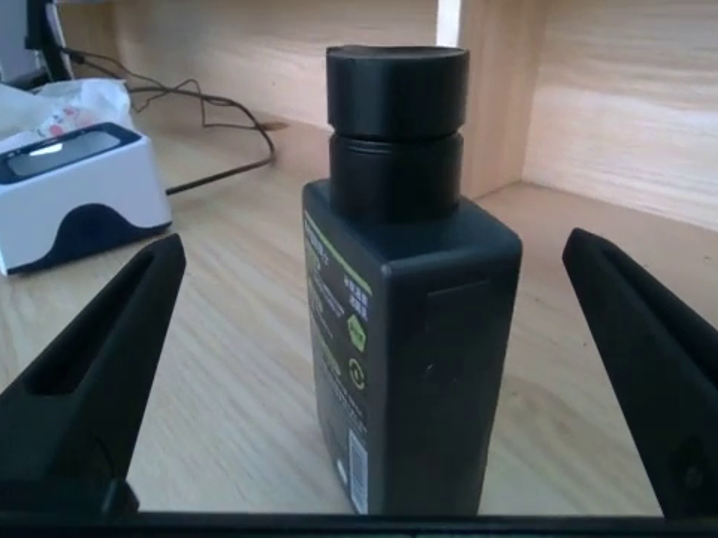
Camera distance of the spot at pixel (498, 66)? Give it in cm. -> 37.0 centimetres
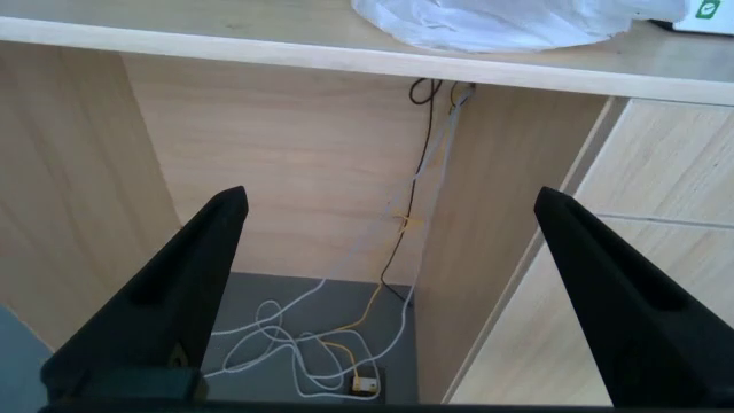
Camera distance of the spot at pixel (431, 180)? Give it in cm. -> 101.6 centimetres
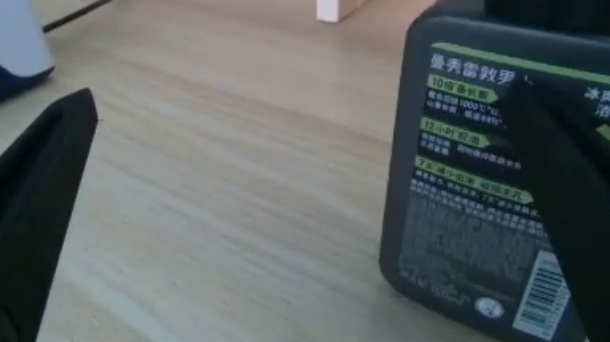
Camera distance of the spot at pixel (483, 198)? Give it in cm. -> 14.7 centimetres
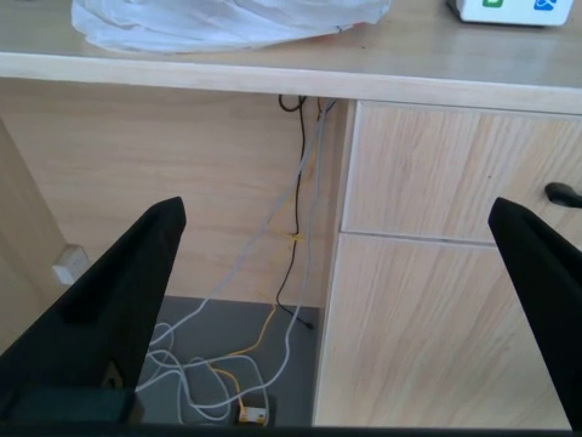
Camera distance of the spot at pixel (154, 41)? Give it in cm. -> 31.6 centimetres
